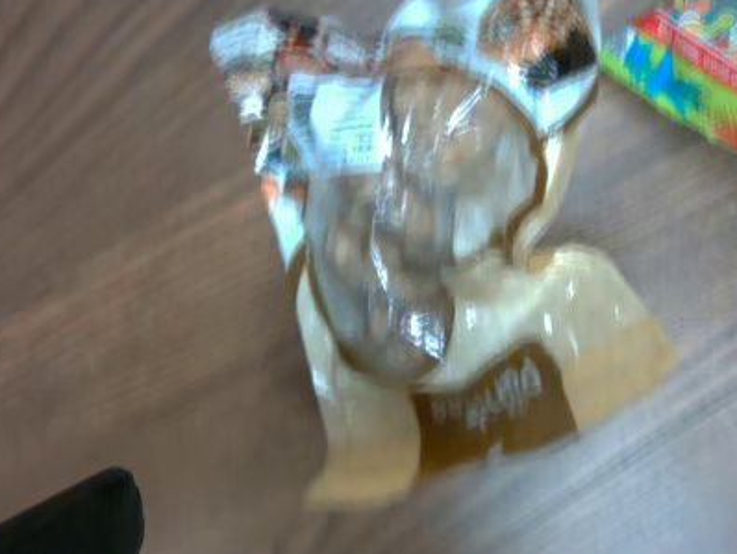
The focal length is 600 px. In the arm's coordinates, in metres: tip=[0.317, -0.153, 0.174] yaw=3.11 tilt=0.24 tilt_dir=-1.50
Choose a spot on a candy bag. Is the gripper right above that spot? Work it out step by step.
Candy bag: at (486, 341)
Where the gripper would land: (455, 292)
Offset right in the image ≈ 0.013 m
Offset up in the image ≈ -0.021 m
Image right, in the arm's axes = (cos(yaw), sin(yaw)) = (cos(3.11), sin(3.11)) = (-1.000, 0.032)
Image up, in the arm's axes = (-sin(yaw), cos(yaw)) = (-0.032, -1.000)
Move = offset right × image right + offset up × image up = 0.013 × (-1.000, 0.032) + (-0.021) × (-0.032, -1.000) = (-0.012, 0.021) m
New position = tip + move = (0.317, -0.153) + (-0.012, 0.021) = (0.305, -0.132) m
Length of the move = √((-0.012)² + 0.021²) = 0.024 m
Lined up (within 0.02 m)? 0.024 ≥ 0.02, so no
